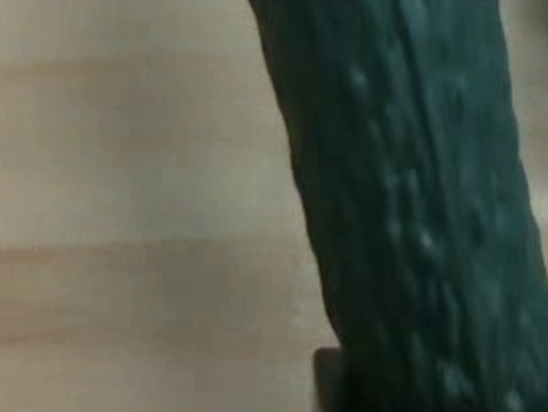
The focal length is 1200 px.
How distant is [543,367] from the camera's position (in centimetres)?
14.8

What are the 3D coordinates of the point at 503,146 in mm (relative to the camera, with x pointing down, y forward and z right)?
(-7, 149, 28)

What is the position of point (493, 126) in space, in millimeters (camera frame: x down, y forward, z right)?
(-10, 148, 27)

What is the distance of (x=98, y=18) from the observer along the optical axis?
0.295 m

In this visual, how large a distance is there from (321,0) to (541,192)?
0.458 ft

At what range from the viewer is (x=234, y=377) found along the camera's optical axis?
271 millimetres

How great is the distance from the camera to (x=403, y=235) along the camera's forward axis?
144 millimetres

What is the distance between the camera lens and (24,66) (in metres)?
0.294

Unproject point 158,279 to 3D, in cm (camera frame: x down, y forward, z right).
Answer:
(1.7, 27.8, -2.7)

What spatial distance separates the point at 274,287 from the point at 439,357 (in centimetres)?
13.2

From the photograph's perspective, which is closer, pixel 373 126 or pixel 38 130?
pixel 373 126

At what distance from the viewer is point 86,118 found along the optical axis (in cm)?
28.9

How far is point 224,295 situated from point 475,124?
0.138 metres

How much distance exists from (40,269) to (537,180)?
0.116 meters

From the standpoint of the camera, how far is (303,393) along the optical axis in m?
0.268

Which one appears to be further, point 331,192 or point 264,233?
point 264,233

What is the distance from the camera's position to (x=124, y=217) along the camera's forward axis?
282 millimetres

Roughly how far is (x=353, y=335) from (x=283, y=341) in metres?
0.123

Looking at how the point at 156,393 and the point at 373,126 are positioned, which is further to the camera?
the point at 156,393

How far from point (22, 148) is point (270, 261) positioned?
66 millimetres

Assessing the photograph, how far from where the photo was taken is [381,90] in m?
0.143
